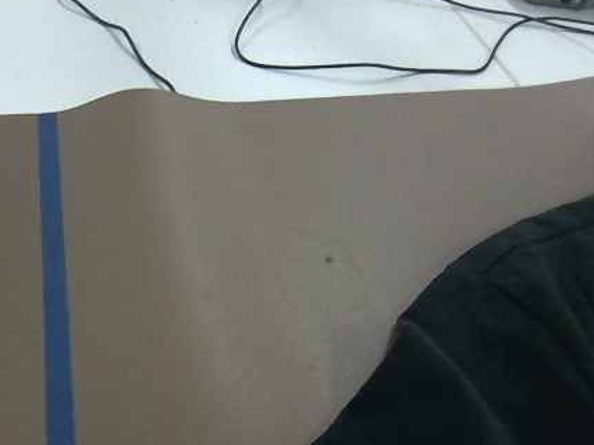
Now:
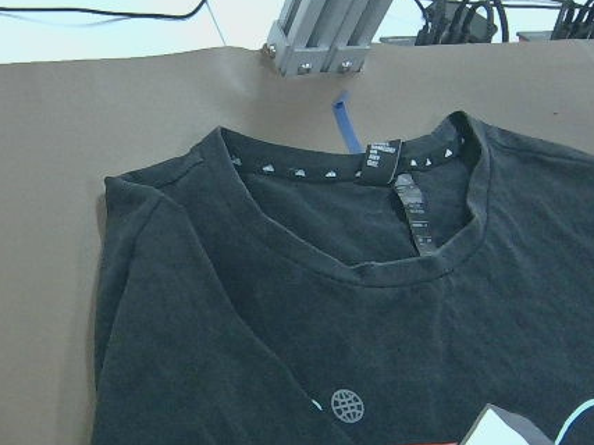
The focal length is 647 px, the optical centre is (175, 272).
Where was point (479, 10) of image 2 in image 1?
out of view
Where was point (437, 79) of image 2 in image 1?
out of view
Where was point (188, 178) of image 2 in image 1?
out of view
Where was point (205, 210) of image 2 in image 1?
out of view
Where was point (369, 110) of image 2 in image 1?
out of view
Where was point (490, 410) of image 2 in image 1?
out of view
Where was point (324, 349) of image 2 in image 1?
out of view
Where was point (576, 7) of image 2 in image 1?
out of view
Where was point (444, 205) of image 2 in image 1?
out of view
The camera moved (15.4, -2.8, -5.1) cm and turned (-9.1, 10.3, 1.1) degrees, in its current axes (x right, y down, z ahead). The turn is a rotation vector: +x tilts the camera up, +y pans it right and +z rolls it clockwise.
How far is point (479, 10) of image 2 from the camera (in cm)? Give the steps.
Match in image 1: out of view, so can't triangulate
Depth by eye ≈ 61.0 cm
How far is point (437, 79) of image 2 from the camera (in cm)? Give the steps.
Match in image 1: out of view, so can't triangulate
Depth by eye ≈ 48.4 cm
